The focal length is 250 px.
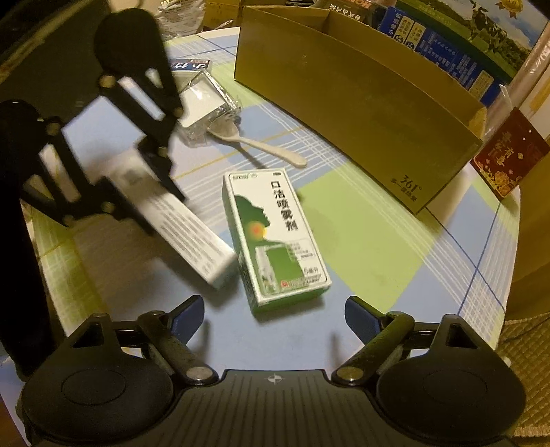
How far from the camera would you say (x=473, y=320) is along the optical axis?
226 mm

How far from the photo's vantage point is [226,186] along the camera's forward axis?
20.2 cm

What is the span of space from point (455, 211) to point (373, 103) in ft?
0.676

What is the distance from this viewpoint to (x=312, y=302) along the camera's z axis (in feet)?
0.670

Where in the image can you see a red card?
(509,155)

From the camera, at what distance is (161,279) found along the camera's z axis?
186 mm

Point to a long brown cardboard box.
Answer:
[361, 96]

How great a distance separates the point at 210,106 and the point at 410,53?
1.132 feet

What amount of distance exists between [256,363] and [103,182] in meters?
0.161

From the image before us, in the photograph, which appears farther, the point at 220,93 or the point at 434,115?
the point at 220,93

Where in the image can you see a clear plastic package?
(203, 100)

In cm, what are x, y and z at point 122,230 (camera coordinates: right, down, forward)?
(-13.3, -0.6, 19.6)

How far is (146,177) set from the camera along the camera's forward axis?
0.173m

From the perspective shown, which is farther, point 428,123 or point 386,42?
point 386,42

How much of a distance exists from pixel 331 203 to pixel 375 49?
33.2 cm

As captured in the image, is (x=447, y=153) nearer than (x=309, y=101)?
Yes

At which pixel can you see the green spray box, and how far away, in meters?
[275,234], 0.191 meters

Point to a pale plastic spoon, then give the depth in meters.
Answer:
(261, 148), 0.240 meters

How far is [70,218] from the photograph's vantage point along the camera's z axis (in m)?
0.118

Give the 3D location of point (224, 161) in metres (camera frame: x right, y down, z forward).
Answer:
(-0.053, -0.080, 0.259)

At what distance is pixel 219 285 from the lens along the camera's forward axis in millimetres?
178

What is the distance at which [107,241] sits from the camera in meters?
0.188
